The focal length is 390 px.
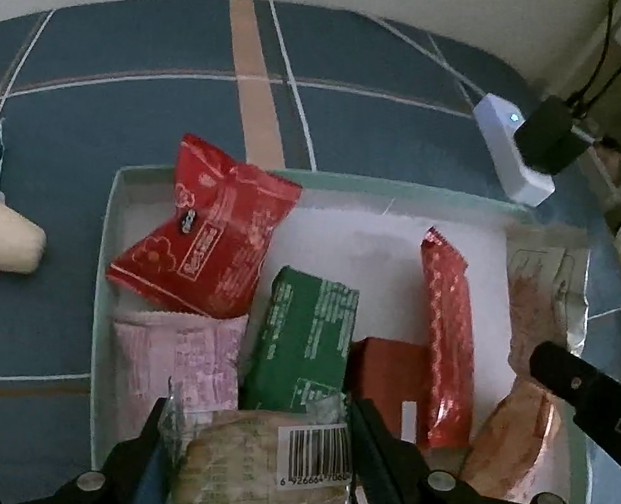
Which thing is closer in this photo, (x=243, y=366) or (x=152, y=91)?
(x=243, y=366)

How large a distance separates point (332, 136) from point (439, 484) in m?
0.25

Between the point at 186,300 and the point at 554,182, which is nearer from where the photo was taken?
the point at 186,300

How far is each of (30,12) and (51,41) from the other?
94 millimetres

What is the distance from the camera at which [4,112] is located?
21.7 cm

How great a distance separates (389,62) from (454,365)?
0.31 metres

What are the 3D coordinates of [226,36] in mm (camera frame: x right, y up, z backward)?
(-69, 202, -314)

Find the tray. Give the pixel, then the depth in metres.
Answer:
[109, 279], 0.163 metres

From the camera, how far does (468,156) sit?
329 millimetres

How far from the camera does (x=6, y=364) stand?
0.15 metres

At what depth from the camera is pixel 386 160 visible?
288 millimetres

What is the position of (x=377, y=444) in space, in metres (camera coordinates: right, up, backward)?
(0.018, -0.047, -0.087)

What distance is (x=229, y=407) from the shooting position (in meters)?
0.15

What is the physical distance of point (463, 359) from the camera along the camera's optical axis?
0.20 meters

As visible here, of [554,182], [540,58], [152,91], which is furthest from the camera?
[540,58]

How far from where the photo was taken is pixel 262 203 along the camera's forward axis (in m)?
0.20

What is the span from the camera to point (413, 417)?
0.564ft

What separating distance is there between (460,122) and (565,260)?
0.23 meters

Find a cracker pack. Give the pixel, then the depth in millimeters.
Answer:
(257, 497), 82 millimeters
